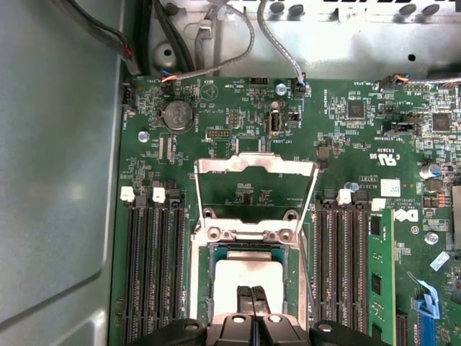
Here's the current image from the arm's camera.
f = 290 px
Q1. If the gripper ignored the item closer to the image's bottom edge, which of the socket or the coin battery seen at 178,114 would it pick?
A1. the coin battery

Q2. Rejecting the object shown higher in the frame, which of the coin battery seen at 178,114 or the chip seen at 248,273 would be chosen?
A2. the chip

